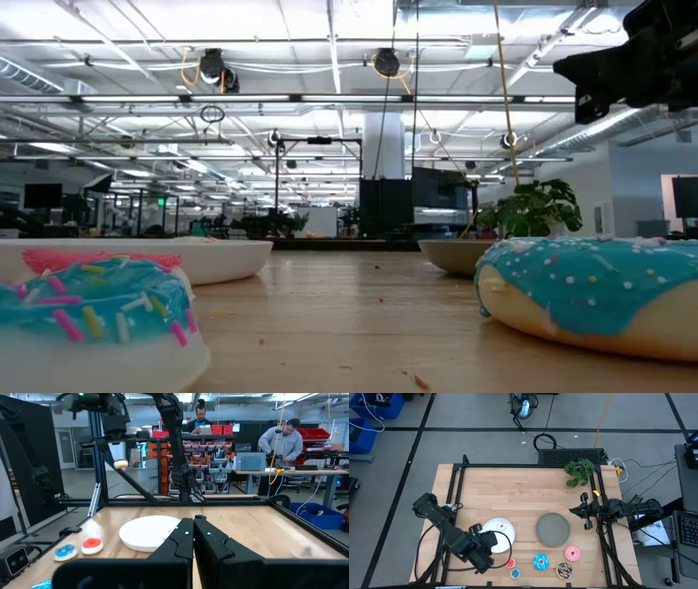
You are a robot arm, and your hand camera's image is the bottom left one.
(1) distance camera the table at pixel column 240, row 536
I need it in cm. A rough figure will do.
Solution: The camera is 51 centimeters from the table at pixel column 240, row 536.
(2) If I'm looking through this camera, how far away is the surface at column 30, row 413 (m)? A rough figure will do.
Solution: The surface at column 30, row 413 sits about 2.18 meters away.
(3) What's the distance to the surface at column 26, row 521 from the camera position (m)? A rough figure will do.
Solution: Somewhere near 2.19 meters.
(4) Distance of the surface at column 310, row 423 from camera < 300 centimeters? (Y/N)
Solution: N.
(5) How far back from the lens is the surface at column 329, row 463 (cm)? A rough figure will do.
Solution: 270 centimeters from the camera.
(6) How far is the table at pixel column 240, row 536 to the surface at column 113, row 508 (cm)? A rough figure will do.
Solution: My estimate is 52 centimeters.
